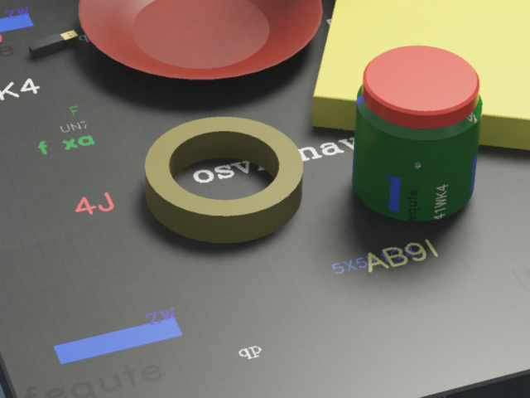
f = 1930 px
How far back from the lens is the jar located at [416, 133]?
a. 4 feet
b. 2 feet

a. 4 feet

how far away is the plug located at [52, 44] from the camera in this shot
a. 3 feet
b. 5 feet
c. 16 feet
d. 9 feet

b. 5 feet

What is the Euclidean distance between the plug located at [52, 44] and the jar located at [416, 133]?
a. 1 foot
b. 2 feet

a. 1 foot

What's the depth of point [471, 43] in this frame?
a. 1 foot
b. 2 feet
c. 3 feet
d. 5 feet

d. 5 feet

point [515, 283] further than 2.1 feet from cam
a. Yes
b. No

a. Yes

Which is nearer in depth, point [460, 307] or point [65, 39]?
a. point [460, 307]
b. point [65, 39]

a. point [460, 307]

